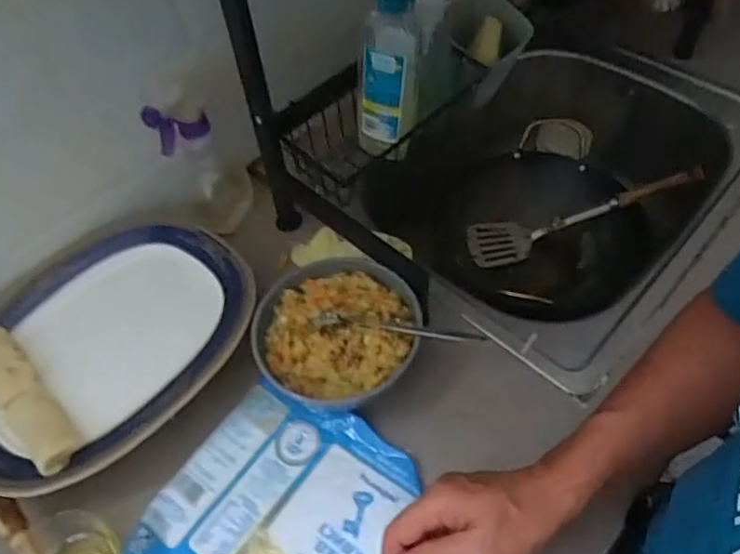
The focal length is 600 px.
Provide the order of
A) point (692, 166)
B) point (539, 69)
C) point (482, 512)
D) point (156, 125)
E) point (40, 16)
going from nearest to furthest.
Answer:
point (482, 512)
point (40, 16)
point (156, 125)
point (692, 166)
point (539, 69)

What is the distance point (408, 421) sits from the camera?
1.892ft

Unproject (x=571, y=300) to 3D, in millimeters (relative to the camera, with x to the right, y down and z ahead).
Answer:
(287, 34, 830)

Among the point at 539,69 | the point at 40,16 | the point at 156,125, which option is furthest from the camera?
the point at 539,69

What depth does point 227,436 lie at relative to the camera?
0.583 m

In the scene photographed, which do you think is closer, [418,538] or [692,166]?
[418,538]

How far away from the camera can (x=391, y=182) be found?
34.50 inches

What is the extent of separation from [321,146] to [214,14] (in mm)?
191

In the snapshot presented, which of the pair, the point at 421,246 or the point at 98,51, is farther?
the point at 421,246

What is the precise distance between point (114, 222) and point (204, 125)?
139 millimetres

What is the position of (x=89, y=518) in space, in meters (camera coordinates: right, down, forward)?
(-0.241, 0.209, 0.533)

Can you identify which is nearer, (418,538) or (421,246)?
(418,538)

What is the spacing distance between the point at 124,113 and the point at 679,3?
2.486 feet

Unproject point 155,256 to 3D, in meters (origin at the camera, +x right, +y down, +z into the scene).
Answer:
(-0.227, -0.023, 0.649)

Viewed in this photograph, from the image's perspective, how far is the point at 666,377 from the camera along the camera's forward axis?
0.433 metres

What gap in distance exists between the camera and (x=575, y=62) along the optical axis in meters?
0.913

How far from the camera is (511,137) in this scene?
94.6 centimetres

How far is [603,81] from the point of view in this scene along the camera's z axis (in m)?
0.907

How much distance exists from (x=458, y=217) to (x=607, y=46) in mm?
341

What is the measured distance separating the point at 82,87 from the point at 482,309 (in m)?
0.453

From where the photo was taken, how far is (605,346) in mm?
615

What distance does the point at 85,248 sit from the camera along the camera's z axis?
2.099 ft

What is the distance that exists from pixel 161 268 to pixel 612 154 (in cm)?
69.6
